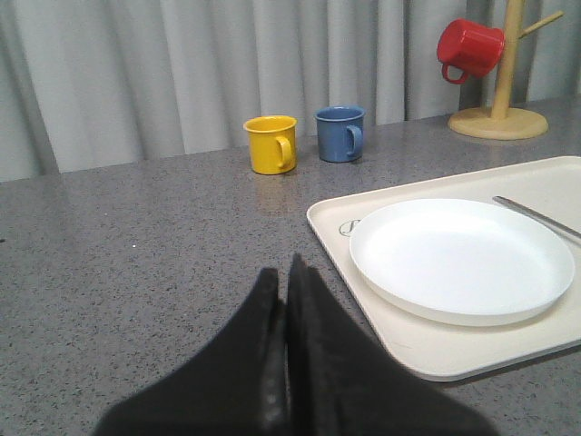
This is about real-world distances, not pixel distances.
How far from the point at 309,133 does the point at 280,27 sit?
18.8 cm

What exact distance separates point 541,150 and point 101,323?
0.606 metres

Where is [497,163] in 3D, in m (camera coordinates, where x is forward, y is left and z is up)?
(0.611, -0.282, 0.046)

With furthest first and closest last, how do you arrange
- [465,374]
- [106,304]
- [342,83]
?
1. [342,83]
2. [106,304]
3. [465,374]

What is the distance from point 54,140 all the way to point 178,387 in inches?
28.87

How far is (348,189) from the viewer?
1.898 feet

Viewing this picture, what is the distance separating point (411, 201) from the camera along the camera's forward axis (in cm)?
48.3

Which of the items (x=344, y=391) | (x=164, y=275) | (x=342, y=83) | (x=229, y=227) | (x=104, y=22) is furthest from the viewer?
(x=342, y=83)

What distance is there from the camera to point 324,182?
60.6 cm

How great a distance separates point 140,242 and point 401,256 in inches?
11.11

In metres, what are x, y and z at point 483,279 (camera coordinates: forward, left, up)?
(0.381, -0.163, -0.069)

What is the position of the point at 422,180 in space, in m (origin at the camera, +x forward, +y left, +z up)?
(0.583, -0.172, 0.023)

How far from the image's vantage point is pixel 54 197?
2.072ft

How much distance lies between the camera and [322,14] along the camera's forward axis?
2.381 ft

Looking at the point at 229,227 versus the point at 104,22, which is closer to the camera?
the point at 229,227

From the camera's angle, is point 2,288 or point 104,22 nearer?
point 2,288

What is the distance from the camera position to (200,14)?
2.192 ft

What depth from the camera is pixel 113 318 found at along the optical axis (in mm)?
380

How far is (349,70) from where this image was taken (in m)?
0.754

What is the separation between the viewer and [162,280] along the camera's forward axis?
1.394 feet

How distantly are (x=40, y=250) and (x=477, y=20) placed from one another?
77.2 cm

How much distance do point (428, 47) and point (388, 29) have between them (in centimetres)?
9.0

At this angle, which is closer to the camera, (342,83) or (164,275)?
(164,275)
